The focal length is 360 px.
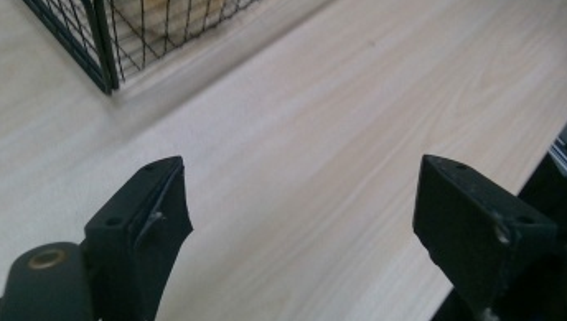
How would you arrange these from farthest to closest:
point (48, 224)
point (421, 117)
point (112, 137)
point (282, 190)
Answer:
point (421, 117) → point (282, 190) → point (112, 137) → point (48, 224)

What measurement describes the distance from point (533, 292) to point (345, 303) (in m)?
0.141

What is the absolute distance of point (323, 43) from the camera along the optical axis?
0.247m

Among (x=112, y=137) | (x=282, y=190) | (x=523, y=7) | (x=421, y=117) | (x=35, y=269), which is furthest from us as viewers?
(x=523, y=7)

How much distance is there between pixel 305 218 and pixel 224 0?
0.474 ft

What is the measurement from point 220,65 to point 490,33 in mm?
239

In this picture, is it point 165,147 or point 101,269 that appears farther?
point 165,147

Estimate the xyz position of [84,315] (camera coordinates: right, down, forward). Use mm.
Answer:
(-29, 23, 51)

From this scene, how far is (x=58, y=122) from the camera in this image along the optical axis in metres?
0.175

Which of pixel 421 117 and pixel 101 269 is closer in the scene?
pixel 101 269

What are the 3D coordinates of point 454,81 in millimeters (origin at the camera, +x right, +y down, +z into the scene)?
(130, -60, 278)

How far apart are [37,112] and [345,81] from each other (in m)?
0.182

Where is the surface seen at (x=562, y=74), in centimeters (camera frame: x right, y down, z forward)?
(24.5, -7.5, 32.3)

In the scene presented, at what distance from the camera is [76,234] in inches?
6.47

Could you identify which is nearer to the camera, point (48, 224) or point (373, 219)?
point (48, 224)

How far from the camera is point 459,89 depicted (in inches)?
10.88

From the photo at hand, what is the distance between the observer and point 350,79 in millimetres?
245

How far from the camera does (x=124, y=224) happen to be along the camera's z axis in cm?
6.5

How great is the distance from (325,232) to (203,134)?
0.294 ft

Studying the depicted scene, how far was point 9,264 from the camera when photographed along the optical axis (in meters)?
0.153

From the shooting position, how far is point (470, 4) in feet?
1.025

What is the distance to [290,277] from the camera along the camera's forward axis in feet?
0.636

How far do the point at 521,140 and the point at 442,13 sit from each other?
0.388 ft
